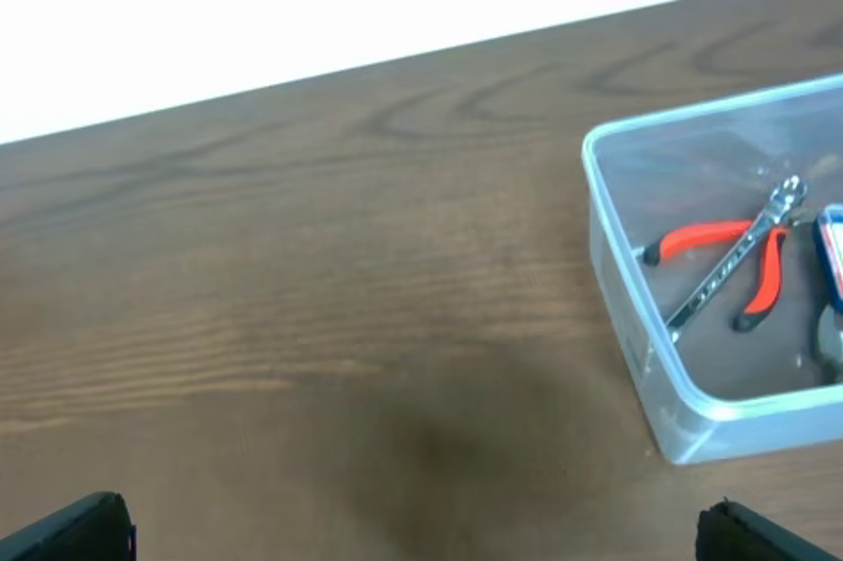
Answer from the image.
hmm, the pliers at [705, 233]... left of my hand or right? right
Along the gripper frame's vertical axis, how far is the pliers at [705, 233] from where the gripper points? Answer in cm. 4.4 cm down
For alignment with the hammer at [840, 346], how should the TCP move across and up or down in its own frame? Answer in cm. 24.2 cm right, then 8.5 cm down
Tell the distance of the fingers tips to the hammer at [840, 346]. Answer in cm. 33.7 cm
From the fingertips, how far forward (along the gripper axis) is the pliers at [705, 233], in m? 0.304 m
